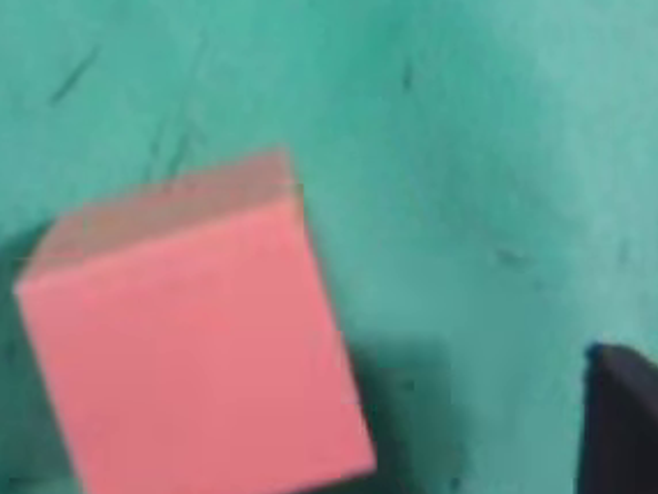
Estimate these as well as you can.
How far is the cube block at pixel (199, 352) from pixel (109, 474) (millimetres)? 16 mm
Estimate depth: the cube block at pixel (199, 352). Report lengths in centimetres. 11.5 cm
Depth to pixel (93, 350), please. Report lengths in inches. 4.5 in
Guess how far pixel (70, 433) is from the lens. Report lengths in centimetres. 11.6 cm
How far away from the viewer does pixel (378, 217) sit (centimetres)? 14.4 cm
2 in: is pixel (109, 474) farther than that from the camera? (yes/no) yes
